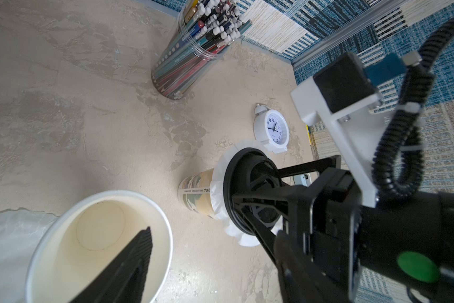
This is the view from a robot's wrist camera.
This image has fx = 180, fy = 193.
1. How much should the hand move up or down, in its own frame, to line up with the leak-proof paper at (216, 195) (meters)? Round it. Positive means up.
-0.05
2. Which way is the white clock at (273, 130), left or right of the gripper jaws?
right
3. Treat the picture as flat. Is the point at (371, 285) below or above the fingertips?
below
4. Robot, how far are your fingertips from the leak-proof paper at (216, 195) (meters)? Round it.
0.10
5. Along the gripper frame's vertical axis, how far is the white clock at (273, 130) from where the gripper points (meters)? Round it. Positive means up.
-0.12
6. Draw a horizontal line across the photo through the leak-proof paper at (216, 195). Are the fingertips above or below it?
below
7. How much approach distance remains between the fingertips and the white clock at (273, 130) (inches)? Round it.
16
